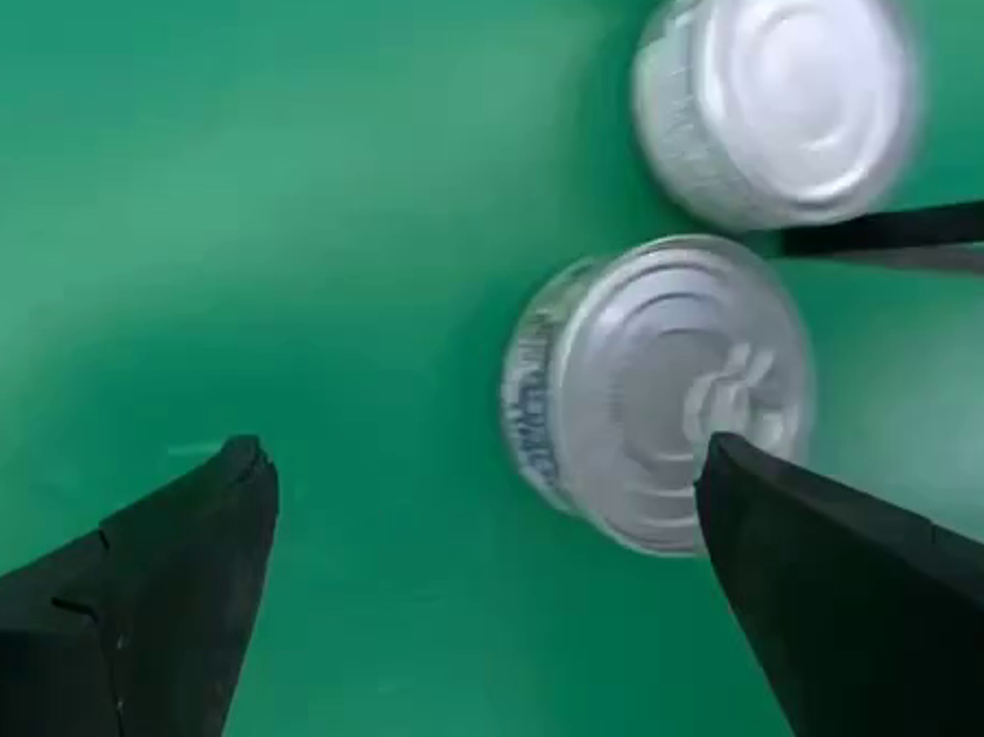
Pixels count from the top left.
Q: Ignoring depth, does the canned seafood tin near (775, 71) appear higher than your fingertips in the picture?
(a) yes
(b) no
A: (a) yes
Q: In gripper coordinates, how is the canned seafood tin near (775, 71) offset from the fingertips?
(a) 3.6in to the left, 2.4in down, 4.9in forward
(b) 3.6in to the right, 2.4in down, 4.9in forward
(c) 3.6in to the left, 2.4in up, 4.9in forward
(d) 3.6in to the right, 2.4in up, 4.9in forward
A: (d) 3.6in to the right, 2.4in up, 4.9in forward
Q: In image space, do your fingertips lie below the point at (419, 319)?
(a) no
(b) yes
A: (b) yes
